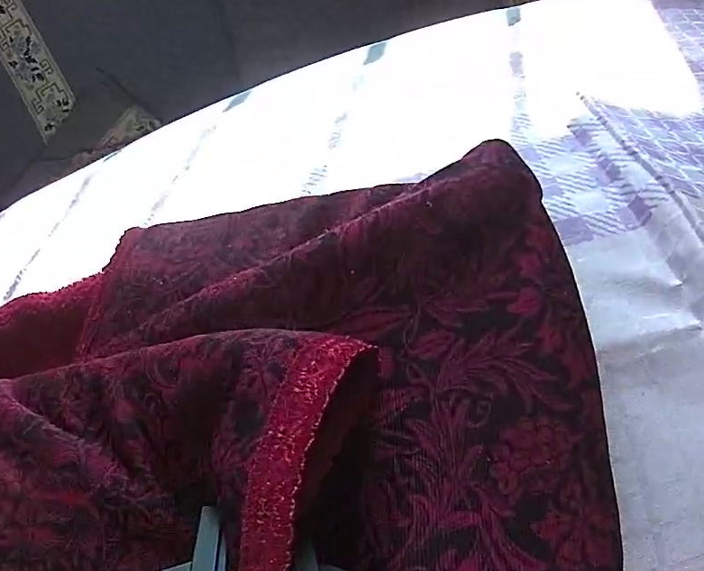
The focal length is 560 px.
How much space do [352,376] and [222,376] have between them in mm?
31

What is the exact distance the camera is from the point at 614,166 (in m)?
0.21

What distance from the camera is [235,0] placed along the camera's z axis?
908mm

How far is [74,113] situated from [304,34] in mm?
537

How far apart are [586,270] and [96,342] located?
7.27 inches

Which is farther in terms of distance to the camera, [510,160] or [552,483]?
[510,160]

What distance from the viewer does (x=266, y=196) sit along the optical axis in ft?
0.87

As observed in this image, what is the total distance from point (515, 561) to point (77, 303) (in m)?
0.20

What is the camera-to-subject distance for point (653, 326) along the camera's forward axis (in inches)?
6.18

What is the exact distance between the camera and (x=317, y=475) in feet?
0.36

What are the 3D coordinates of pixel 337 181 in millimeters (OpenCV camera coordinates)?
(-6, -48, 255)

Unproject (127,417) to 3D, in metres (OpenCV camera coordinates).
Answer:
(-0.058, 0.033, 0.132)

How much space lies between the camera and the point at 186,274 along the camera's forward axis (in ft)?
0.68

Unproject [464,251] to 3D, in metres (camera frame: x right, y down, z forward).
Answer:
(0.029, -0.009, 0.142)

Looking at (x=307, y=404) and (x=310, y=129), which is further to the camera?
(x=310, y=129)

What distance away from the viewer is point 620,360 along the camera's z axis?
0.502 ft

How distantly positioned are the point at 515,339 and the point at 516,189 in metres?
0.04

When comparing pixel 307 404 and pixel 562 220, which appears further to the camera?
pixel 562 220

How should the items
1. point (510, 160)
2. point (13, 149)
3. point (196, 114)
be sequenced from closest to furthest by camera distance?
point (510, 160) → point (196, 114) → point (13, 149)

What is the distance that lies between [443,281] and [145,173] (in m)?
0.26

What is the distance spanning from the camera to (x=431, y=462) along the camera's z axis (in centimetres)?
11.4

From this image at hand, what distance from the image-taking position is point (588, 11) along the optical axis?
32.6cm

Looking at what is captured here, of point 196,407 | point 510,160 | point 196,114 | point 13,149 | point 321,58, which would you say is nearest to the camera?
point 196,407
